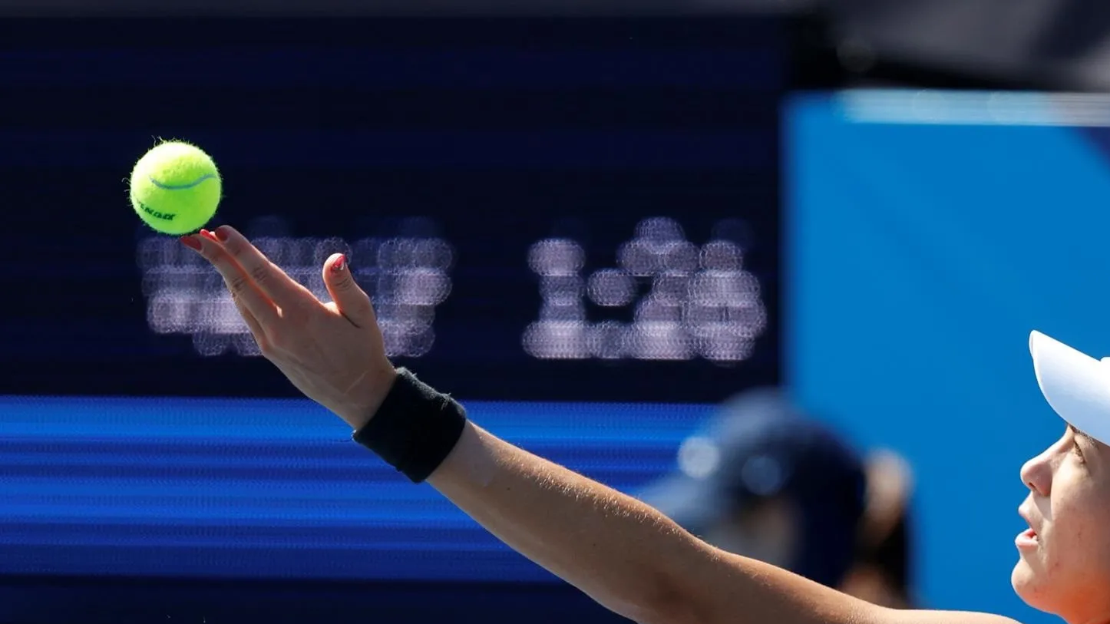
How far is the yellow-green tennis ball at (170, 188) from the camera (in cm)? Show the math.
Edge pixels: (176, 140), (176, 236)
Physical span ≈ 6.0 cm
Span in pixels = 236 - 140 = 96 px
Focal length ≈ 17450 px
Distance = focal length × physical span / span in pixels = 17450 × 6.0 / 96 = 1090.6 cm
